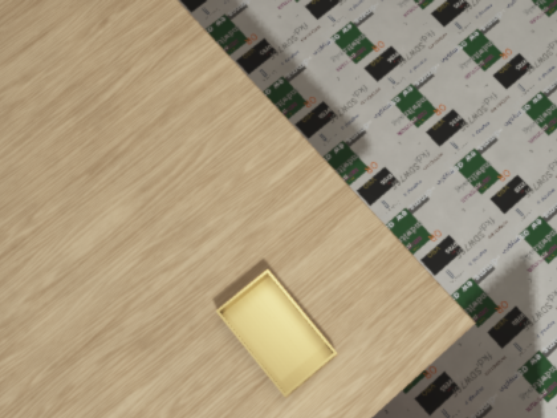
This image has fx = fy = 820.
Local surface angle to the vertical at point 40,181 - 90 degrees
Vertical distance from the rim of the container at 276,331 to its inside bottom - 24mm
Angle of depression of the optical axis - 73 degrees
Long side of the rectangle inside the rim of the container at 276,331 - 131mm
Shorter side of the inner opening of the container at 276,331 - 77mm
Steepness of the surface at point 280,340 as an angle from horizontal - 0 degrees
